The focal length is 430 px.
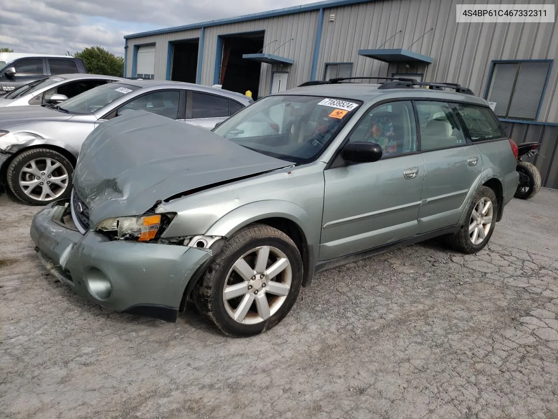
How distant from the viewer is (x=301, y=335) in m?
2.87

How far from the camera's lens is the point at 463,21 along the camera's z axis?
10549mm

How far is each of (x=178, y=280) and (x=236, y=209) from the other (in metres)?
0.53

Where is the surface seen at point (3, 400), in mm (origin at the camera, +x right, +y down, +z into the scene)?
(-1312, 910, 2064)

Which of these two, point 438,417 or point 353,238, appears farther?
point 353,238

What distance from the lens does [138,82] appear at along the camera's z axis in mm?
6181

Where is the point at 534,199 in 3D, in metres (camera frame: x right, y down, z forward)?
(4.92, -0.20, 8.33)

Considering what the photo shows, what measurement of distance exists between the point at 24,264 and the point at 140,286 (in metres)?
1.70

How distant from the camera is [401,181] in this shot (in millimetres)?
3457

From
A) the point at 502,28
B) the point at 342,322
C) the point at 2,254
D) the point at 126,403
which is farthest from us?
the point at 502,28

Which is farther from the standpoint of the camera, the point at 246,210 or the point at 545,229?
the point at 545,229

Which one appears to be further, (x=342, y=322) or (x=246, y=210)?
(x=342, y=322)

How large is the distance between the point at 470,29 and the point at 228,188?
1017 centimetres

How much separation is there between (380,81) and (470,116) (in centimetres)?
861

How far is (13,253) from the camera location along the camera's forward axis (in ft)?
12.1

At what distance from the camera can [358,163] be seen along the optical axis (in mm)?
3213

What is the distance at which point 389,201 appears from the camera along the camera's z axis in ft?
11.2

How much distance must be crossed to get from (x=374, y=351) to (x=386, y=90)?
214 cm

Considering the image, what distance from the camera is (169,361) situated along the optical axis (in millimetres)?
2486

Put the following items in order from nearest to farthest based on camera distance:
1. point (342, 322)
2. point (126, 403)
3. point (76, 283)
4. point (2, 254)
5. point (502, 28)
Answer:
point (126, 403), point (76, 283), point (342, 322), point (2, 254), point (502, 28)

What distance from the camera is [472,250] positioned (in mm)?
4593

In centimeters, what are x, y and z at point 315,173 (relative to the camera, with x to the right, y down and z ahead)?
(25, -25, 298)

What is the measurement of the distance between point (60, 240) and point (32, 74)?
10822 millimetres
